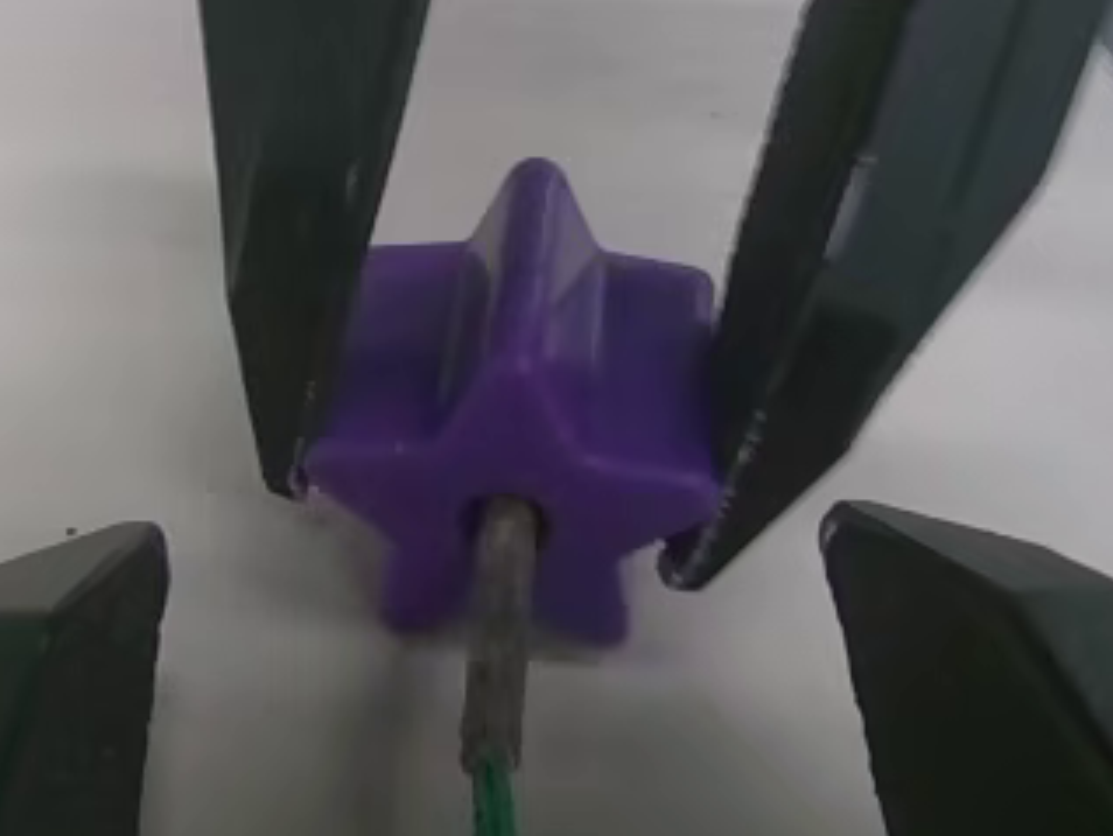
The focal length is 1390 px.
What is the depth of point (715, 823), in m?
0.11
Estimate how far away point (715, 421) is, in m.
0.10
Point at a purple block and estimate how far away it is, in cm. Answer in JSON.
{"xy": [519, 358], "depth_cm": 9.7}
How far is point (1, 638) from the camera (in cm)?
7.2
